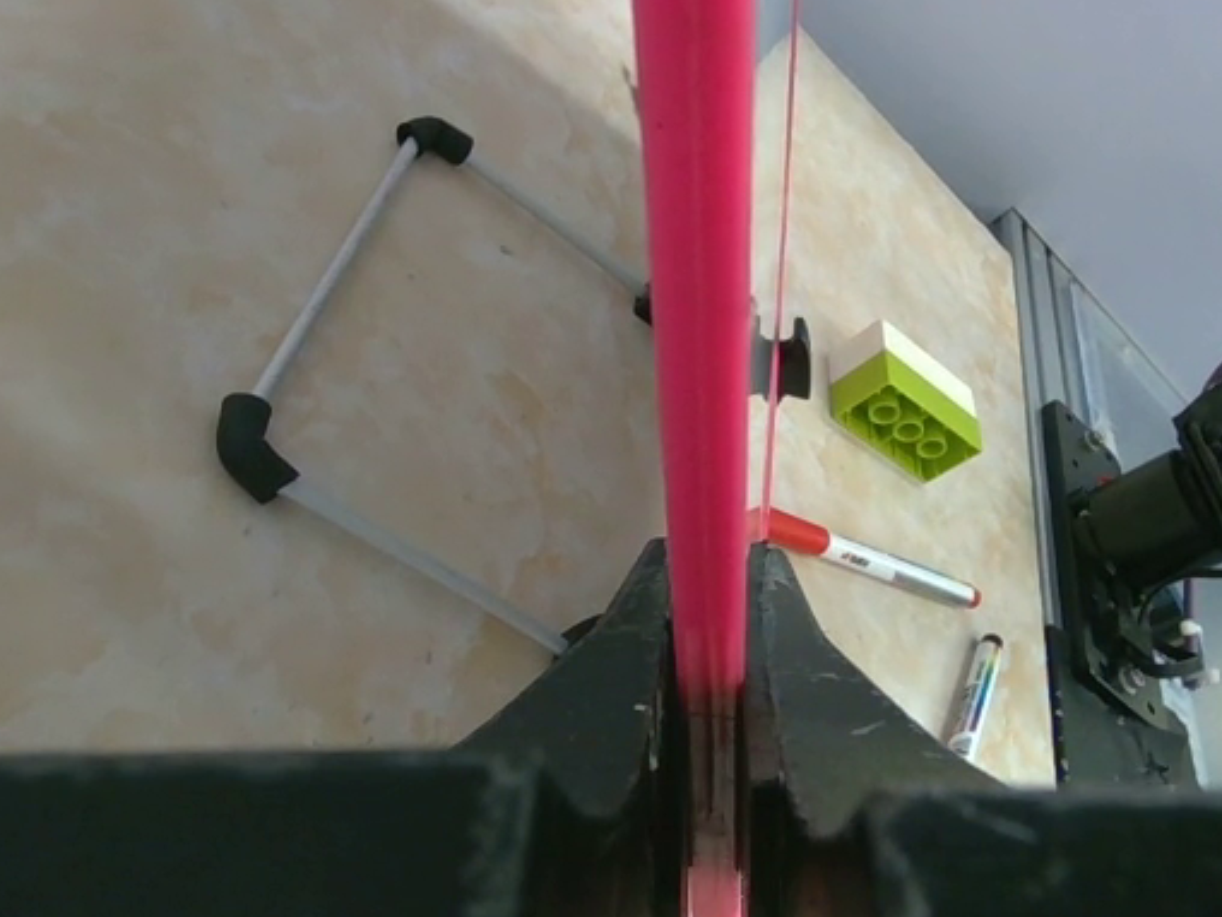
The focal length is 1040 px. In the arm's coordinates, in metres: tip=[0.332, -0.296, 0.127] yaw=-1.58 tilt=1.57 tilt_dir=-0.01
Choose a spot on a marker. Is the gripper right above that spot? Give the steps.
Marker: at (859, 559)
Going straight down, the gripper lands at: (353, 803)
Error right in the picture ≈ 0.171 m
Error up in the picture ≈ 0.135 m
Picture right, in the arm's axes = (cos(yaw), sin(yaw)) = (cos(-1.58), sin(-1.58)) = (-0.009, -1.000)
Picture up, in the arm's axes = (-sin(yaw), cos(yaw)) = (1.000, -0.009)
Move = error right × picture right + error up × picture up = 0.171 × (-0.009, -1.000) + 0.135 × (1.000, -0.009) = (0.133, -0.172) m
New position = tip + move = (0.332, -0.296) + (0.133, -0.172) = (0.465, -0.468) m
Length of the move = √(0.133² + (-0.172)²) = 0.217 m
Lined up (within 0.02 m)? 0.217 ≥ 0.02, so no
